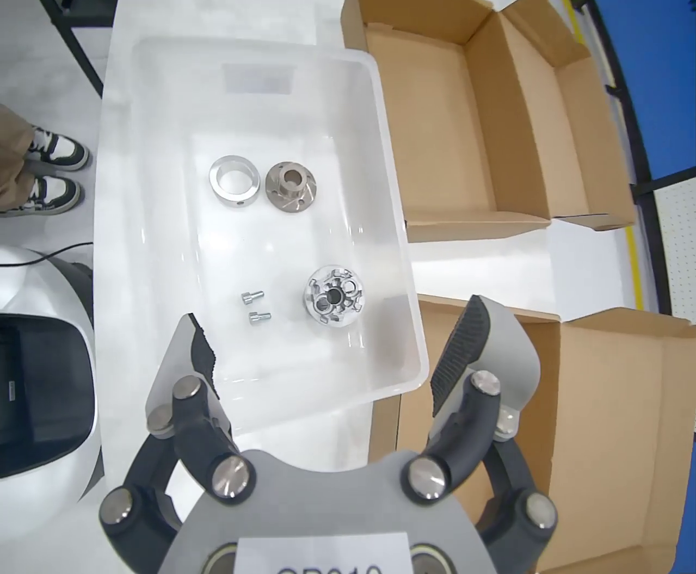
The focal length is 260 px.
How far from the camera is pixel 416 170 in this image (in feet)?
1.139

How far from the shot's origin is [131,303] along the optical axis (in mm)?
236

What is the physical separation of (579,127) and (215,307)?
0.630 metres

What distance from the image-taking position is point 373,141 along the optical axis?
9.29 inches

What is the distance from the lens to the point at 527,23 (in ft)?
1.190

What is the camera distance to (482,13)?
0.345 m

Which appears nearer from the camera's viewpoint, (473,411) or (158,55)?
(473,411)

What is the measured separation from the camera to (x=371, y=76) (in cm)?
22.5

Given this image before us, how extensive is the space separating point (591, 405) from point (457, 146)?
37.3 cm

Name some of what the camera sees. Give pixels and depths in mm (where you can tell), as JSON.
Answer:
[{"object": "slotted hub", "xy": [333, 295], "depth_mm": 249}, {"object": "flanged hub", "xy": [291, 186], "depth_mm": 274}, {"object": "clear tray", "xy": [389, 162]}]

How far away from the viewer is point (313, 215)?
0.986ft

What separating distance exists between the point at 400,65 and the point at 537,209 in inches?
10.90

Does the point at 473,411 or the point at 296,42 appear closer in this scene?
the point at 473,411

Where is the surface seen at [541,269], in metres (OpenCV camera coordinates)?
(0.298, -0.025, 0.400)

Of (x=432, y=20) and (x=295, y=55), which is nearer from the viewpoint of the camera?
(x=295, y=55)

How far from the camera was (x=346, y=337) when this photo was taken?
0.294m

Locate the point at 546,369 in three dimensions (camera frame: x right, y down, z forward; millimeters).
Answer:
(232, 97, 303)

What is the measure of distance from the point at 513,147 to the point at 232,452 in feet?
1.463
